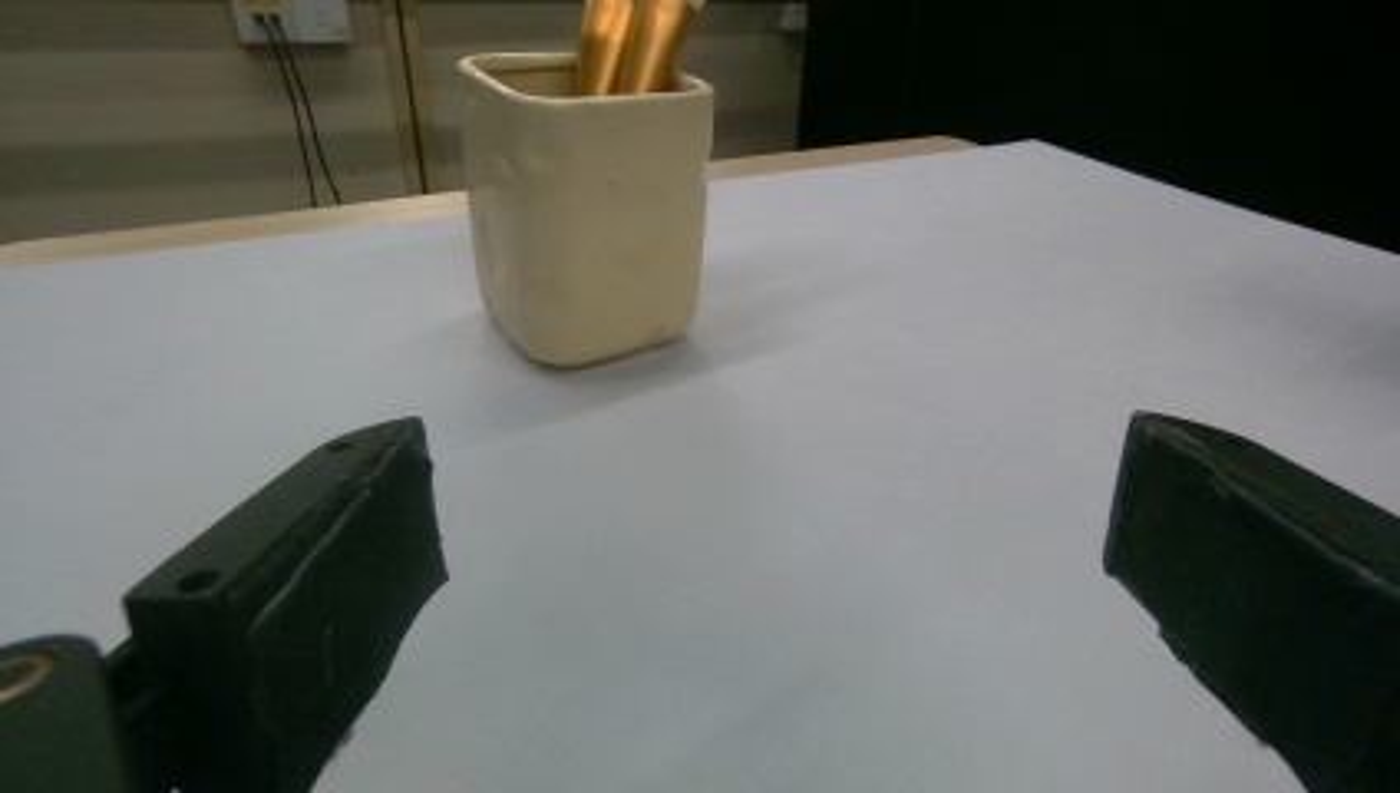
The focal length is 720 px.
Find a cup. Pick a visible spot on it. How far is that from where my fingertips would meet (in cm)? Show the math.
Where the fingertips would meet: at (761, 444), depth ≈ 11.4 cm
Cup: at (579, 163), depth ≈ 24.7 cm
Forward = object depth − fingertip depth = 24.7 − 11.4 = 13.3 cm
Right of the fingertips ≈ -5.1 cm
Down from the fingertips ≈ -8.8 cm
Straight-line distance = √(forward² + right² + down²) = √(13.3² + (-5.1)² + (-8.8)²) = 16.7 cm
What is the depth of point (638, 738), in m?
0.17
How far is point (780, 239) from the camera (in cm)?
43.9
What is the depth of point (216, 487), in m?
0.23
